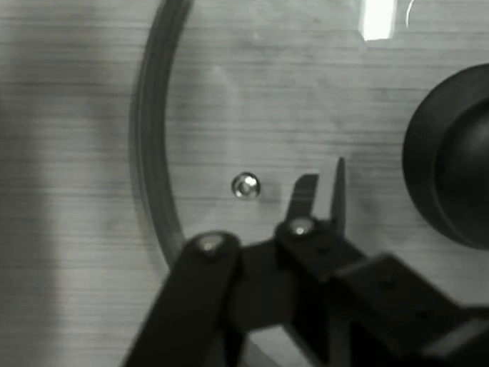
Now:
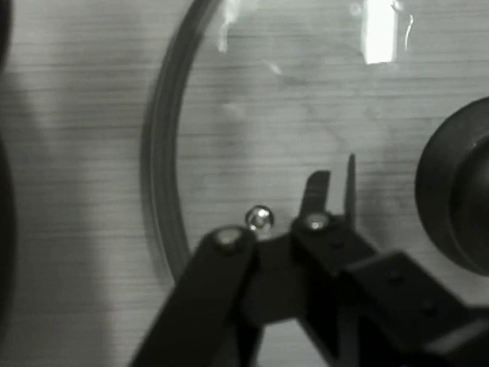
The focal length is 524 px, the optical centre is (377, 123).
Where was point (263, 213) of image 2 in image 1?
[249, 180]
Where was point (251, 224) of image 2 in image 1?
[237, 191]
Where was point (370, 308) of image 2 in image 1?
on the gripper
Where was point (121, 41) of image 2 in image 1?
[109, 0]
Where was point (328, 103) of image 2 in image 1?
[319, 75]
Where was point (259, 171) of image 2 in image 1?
[246, 141]
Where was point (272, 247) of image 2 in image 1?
on the gripper
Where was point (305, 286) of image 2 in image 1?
on the gripper
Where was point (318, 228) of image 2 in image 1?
on the gripper
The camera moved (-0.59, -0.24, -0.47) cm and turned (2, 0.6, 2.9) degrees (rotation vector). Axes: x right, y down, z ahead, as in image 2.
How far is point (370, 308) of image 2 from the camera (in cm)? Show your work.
In image 1: it moves with the camera, so can't triangulate
Depth by eye ≈ 9.0 cm
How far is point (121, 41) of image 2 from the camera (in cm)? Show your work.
In image 1: (109, 0)
Lens distortion: small
Corrected for the turn = (109, 0) rotated by (-2, -0.6, -2.9) degrees = (99, 32)
Shift in x = 99 - 121 = -22 px
Pixels from centre = 99 - 377 = -278 px
Depth = (focal length * move right - pixels from centre * move ahead) / shift = (524 * (-0.59) - (-278) * (-0.47)) / (-22) = (-309.16 - 130.66) / (-22) = -439.82 / (-22) = 20.0 cm
